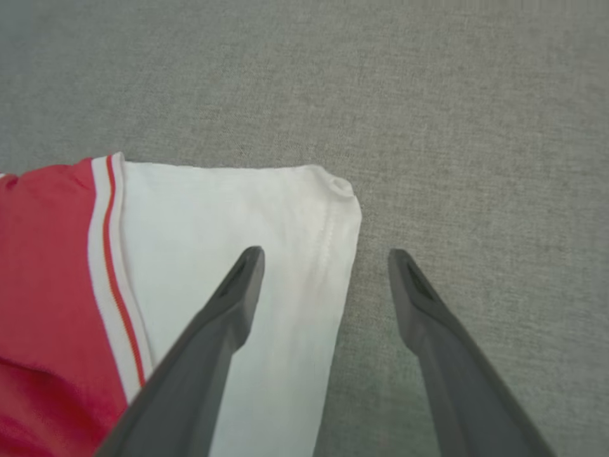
- Is the surface at (x=273, y=323) more in the foreground than the surface at (x=125, y=166)?
- yes
- What depth does the camera see the white sleeve near (x=238, y=216) at?
- approximately 14.3 centimetres
- From the camera, how far is the surface at (x=597, y=420)?
- approximately 10.3 centimetres
- The surface at (x=347, y=439) is how far from the camera?
- approximately 11.5 centimetres
- I'd like the distance from the camera to the surface at (x=188, y=309).
- approximately 13.5 centimetres
- Looking at this photo, what's the depth of the surface at (x=348, y=296)?
- approximately 12.9 centimetres
